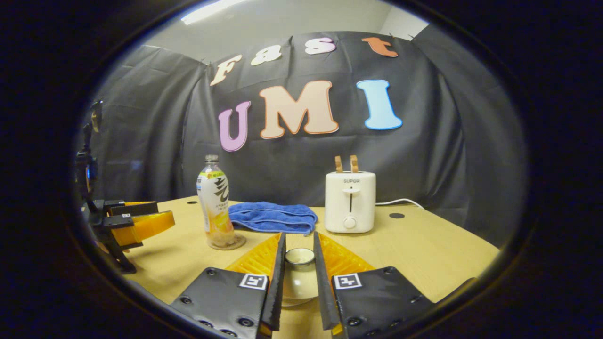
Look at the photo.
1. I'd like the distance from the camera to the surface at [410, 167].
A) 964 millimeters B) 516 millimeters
B
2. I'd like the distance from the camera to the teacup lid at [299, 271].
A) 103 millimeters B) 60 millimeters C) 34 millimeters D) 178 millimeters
A
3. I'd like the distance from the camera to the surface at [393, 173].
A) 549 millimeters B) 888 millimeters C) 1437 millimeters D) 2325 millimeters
A
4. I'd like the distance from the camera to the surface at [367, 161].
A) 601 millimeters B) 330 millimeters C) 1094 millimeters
A
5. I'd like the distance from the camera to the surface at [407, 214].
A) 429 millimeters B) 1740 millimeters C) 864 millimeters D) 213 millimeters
A
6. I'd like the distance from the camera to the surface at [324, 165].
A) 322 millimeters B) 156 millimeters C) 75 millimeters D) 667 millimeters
D
